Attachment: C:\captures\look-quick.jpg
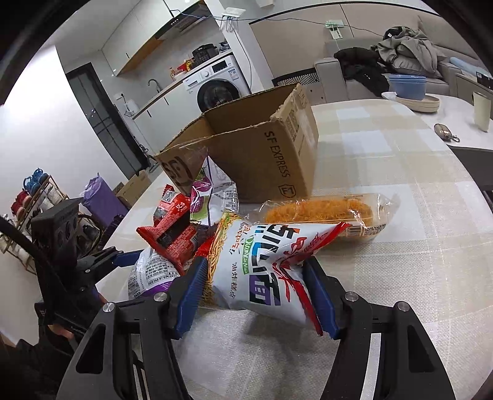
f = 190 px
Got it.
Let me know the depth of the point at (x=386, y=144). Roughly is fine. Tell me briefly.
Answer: Close to 0.24 m.
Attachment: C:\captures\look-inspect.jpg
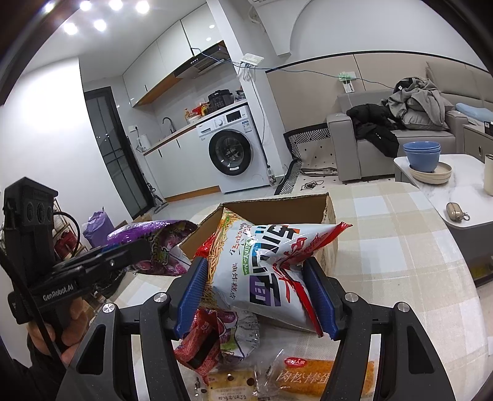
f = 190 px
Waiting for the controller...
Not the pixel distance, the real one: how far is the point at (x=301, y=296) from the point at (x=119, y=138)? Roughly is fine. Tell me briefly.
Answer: 3.22 m or so.
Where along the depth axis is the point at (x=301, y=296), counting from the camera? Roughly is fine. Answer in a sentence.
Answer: The point at (x=301, y=296) sits about 0.09 m away.
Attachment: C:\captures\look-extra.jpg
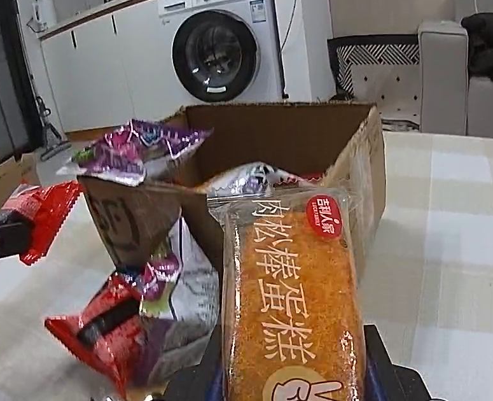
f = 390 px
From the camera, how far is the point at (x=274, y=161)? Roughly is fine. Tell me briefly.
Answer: 0.40 m from the camera.
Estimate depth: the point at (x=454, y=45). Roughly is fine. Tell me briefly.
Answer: 1.34 m, roughly.
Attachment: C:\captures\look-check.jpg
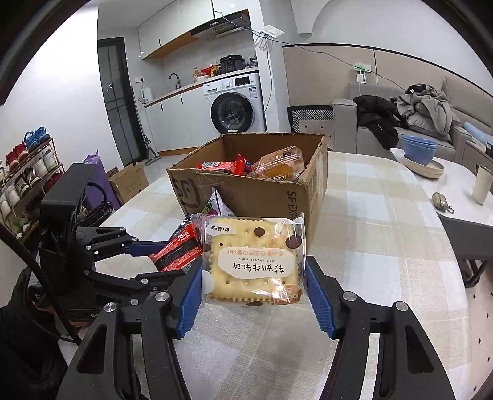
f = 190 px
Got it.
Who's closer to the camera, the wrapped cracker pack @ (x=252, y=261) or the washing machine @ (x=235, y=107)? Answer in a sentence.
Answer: That's the wrapped cracker pack.
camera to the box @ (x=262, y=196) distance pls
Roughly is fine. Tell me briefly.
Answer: Somewhere near 0.20 m.
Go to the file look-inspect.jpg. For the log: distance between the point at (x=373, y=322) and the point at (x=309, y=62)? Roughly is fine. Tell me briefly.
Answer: Just about 2.52 m.
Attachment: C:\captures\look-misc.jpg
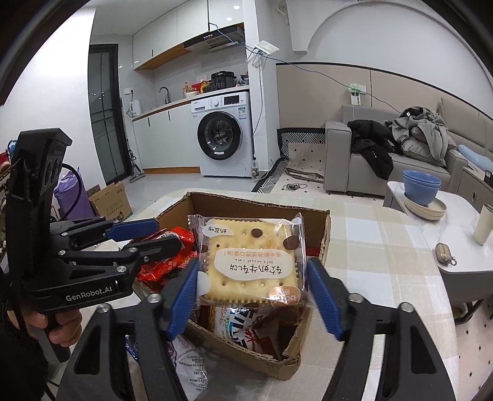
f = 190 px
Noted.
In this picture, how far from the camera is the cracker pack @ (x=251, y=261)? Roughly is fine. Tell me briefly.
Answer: Looks like 0.11 m.
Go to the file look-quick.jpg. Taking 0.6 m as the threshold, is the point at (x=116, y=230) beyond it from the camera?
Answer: nope
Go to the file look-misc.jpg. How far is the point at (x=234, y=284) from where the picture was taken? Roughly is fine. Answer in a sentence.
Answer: It's roughly 0.10 m from the lens.
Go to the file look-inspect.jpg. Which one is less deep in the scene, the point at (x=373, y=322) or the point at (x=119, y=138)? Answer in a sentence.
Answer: That's the point at (x=373, y=322).
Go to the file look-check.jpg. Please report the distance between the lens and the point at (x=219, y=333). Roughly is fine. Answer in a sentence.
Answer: I'd say 0.17 m.
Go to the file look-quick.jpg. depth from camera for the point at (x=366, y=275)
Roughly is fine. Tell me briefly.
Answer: 0.14 m, roughly.
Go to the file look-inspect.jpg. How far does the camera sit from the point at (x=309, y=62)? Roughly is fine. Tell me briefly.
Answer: 1.66 m, roughly.
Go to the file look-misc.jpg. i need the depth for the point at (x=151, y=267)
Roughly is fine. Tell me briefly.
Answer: Roughly 0.16 m.
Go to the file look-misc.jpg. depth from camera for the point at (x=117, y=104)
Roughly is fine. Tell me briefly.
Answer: Roughly 1.84 m.
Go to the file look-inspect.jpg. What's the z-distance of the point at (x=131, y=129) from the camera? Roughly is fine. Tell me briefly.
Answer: Roughly 2.32 m from the viewpoint.
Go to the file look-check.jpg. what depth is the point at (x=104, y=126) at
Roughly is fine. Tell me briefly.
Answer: Around 1.34 m.
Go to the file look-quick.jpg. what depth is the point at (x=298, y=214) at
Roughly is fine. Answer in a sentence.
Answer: The depth is 0.16 m.
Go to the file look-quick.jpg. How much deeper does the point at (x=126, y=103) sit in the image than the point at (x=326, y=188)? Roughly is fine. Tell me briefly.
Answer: Roughly 1.83 m farther from the camera.
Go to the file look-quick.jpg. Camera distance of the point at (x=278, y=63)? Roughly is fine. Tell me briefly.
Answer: Depth: 1.78 m.
